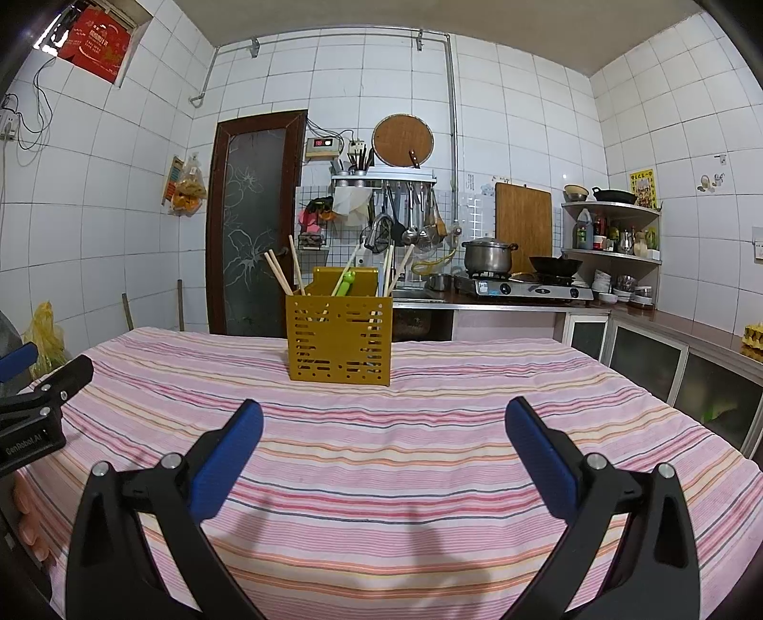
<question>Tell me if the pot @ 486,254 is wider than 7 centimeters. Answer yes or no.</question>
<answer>yes</answer>
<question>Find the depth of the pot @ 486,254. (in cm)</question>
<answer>That's 132.5 centimeters.</answer>
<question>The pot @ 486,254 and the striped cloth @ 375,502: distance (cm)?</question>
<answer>roughly 130.6 centimeters</answer>
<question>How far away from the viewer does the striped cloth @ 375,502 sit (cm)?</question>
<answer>Close to 19.5 centimeters.</answer>
